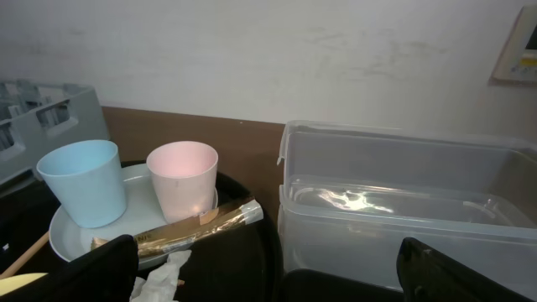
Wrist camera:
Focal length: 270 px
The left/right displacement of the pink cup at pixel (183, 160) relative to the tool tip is 10.3 centimeters to the left.
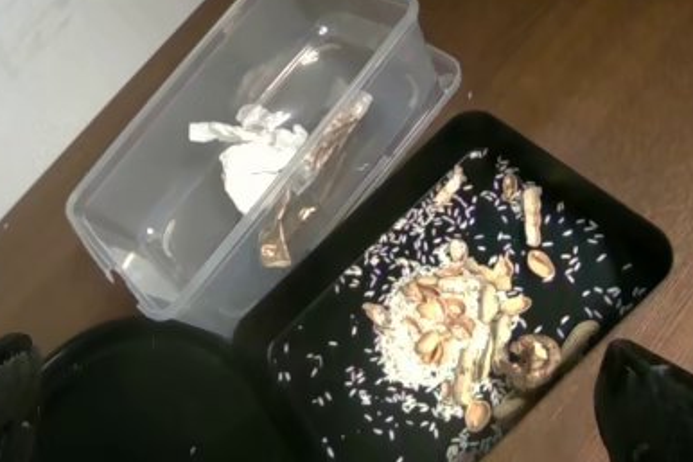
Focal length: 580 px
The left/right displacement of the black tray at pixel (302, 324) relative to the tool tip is 1.2 centimeters to the left.
